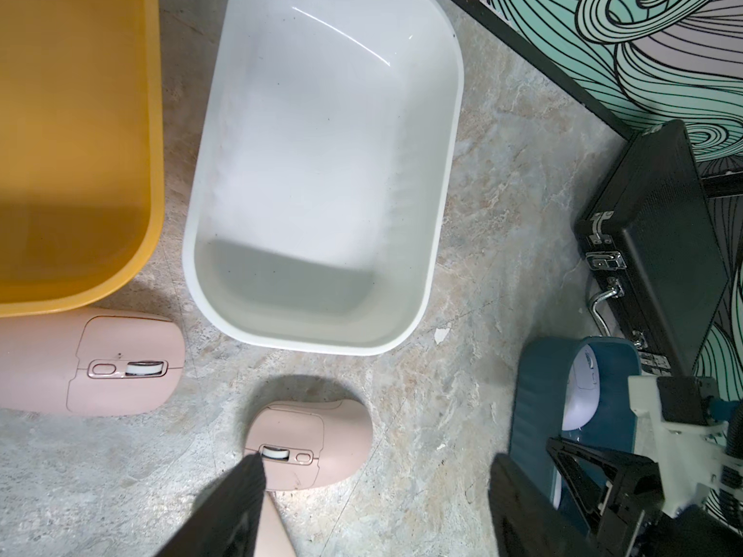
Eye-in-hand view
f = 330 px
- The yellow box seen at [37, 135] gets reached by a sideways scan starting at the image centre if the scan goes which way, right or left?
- left
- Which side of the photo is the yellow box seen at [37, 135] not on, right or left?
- right
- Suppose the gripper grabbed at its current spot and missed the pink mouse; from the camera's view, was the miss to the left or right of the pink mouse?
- right
